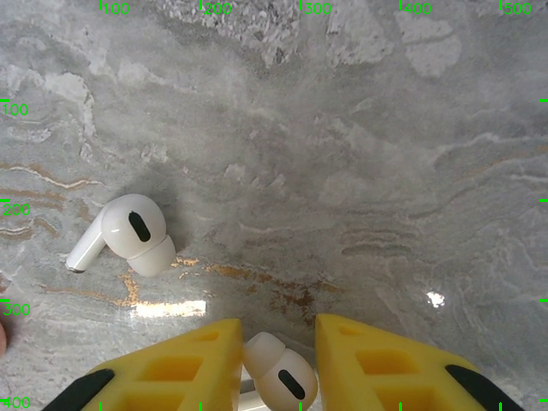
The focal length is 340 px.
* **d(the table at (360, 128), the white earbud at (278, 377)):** 65 millimeters
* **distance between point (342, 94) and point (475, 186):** 39 millimeters
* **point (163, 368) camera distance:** 71 millimeters
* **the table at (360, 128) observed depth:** 81 millimeters
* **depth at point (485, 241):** 83 millimeters
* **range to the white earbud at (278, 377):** 84 millimeters
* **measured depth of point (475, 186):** 81 millimeters
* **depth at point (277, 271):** 92 millimeters
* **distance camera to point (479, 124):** 78 millimeters
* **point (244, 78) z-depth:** 83 millimeters
